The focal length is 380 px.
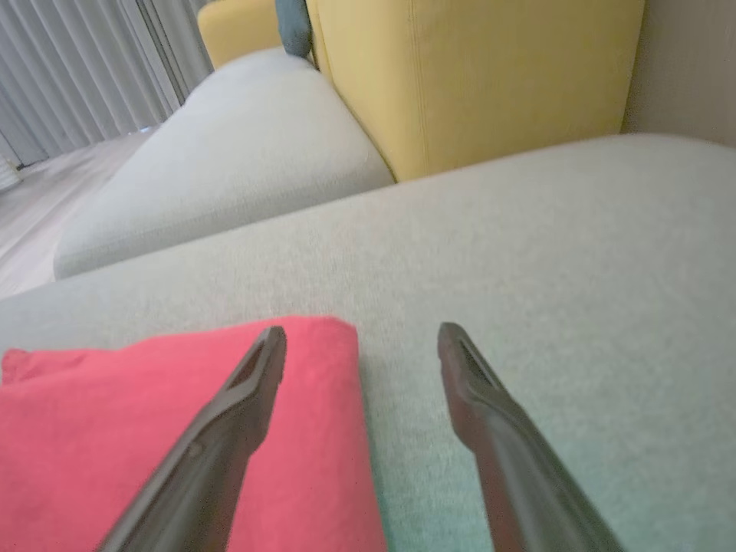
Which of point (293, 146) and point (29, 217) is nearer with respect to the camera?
point (293, 146)

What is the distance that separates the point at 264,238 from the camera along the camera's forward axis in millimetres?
353

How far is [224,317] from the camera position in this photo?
0.26 metres

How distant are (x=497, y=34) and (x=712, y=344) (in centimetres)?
40.2

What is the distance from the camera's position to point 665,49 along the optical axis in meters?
0.47

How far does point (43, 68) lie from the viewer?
2964 mm

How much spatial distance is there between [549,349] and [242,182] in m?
0.51

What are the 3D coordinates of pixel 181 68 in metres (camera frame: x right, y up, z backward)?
(-1.553, 1.724, -3.191)

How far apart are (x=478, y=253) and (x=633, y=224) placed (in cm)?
10.7

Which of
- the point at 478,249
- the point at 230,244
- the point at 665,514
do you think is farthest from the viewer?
the point at 230,244

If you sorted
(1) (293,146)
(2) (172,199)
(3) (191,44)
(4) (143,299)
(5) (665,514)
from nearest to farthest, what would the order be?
1. (5) (665,514)
2. (4) (143,299)
3. (2) (172,199)
4. (1) (293,146)
5. (3) (191,44)

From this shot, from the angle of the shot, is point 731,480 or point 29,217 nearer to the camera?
point 731,480

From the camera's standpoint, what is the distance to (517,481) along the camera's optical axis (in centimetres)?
6.3

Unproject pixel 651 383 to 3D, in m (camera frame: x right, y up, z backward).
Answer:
(0.127, -0.048, -0.166)

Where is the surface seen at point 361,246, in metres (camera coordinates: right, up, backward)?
(-0.005, 0.023, -0.297)

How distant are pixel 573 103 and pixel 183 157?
2.036 ft

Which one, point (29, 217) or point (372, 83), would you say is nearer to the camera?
point (372, 83)

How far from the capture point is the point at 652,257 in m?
0.23

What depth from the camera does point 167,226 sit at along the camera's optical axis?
0.55 metres

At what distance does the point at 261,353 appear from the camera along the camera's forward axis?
0.10 metres

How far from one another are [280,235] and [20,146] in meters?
4.26

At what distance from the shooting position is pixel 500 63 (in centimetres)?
45.9

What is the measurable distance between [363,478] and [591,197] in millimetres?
275
